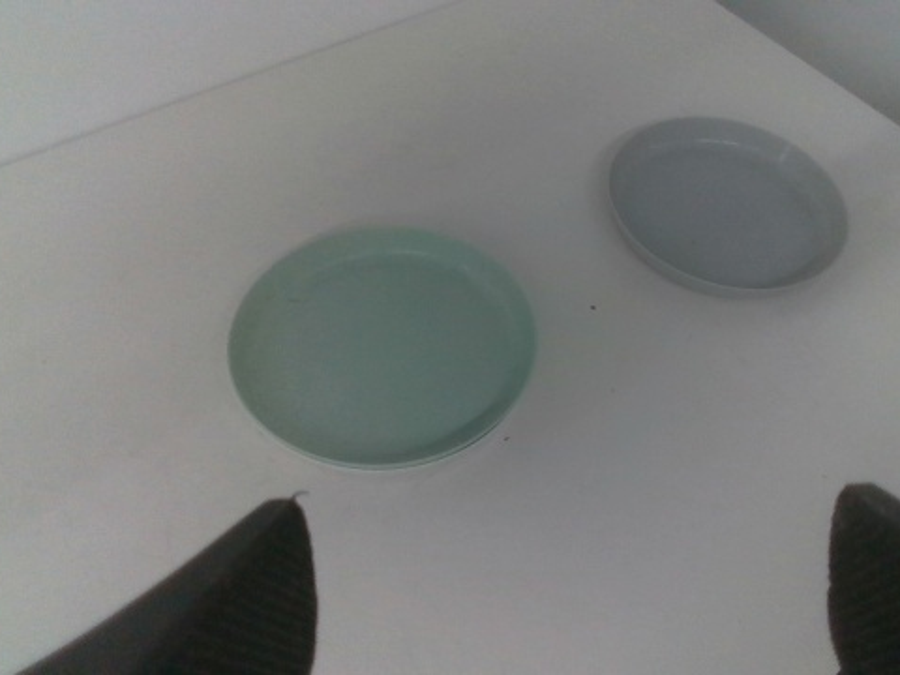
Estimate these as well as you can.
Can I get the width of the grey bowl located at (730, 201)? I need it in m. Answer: 0.179 metres
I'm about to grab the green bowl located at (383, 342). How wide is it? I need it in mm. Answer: 186 millimetres
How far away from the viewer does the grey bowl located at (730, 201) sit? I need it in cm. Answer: 65.7 centimetres
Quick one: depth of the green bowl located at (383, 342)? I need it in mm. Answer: 541 millimetres
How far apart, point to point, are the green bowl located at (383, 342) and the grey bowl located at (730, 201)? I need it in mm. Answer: 293 millimetres
